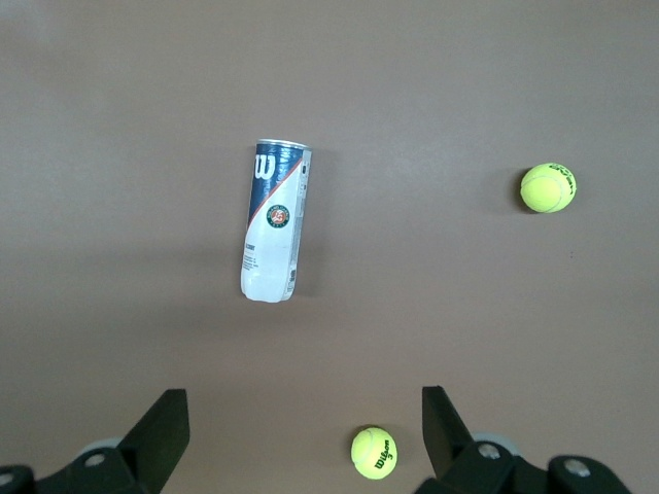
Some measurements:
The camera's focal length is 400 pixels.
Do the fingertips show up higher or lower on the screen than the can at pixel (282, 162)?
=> lower
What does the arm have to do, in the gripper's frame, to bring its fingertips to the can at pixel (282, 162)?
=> 48 mm left; 129 mm up; 357 mm forward
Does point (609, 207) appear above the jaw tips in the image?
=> yes
